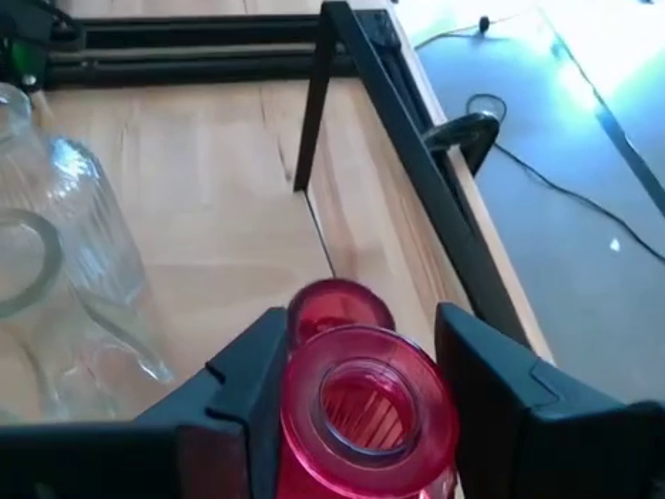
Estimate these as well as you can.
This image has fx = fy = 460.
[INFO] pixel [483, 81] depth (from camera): 1899 mm
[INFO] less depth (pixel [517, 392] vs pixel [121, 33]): pixel [517, 392]
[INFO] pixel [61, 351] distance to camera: 170 mm
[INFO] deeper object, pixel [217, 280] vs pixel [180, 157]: pixel [180, 157]
